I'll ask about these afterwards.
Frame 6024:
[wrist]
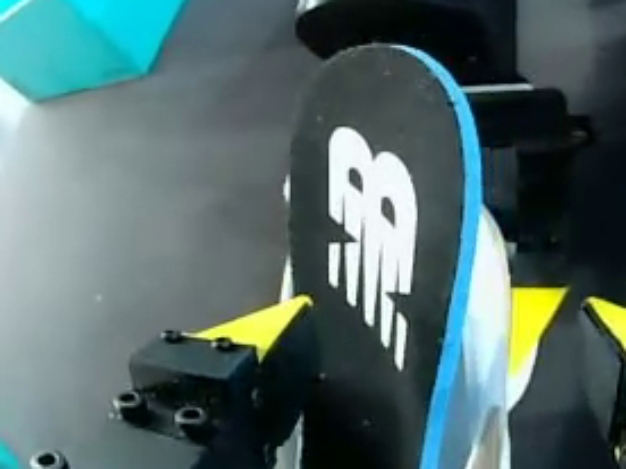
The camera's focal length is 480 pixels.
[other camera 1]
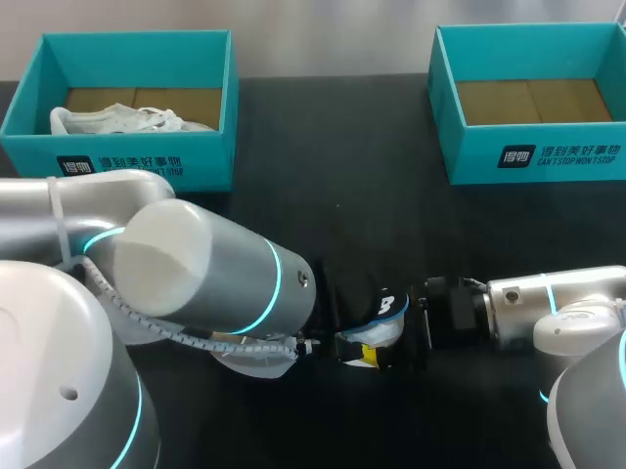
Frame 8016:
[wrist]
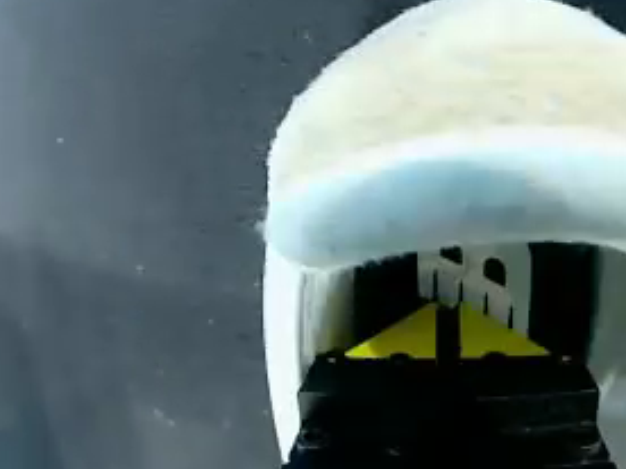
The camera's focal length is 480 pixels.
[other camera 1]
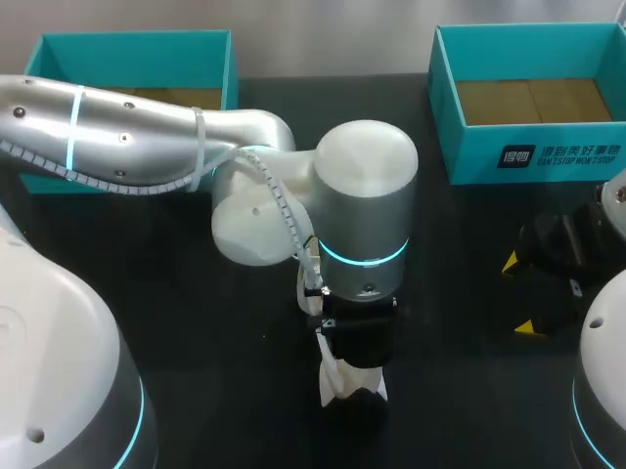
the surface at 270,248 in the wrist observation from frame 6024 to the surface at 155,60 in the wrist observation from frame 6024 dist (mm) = 268
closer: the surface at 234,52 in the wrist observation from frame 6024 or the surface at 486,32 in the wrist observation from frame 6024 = surface at 486,32 in the wrist observation from frame 6024
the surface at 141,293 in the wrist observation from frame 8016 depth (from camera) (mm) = 191
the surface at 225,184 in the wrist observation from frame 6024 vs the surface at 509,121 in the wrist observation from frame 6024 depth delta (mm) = 172
